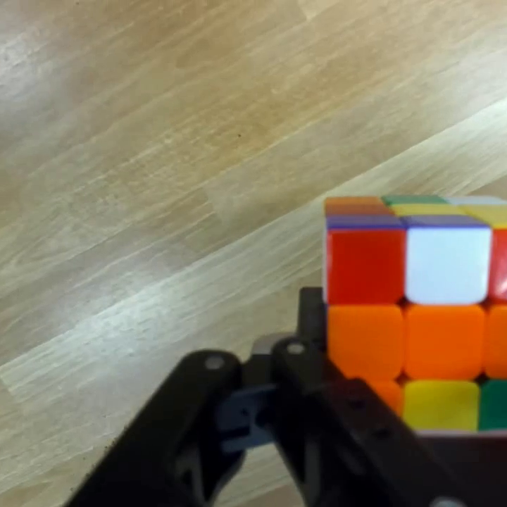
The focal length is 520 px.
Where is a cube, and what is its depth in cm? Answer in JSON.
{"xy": [448, 238], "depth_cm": 12.8}
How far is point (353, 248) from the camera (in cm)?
12.8
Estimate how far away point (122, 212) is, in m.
0.22
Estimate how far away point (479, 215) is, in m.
0.14
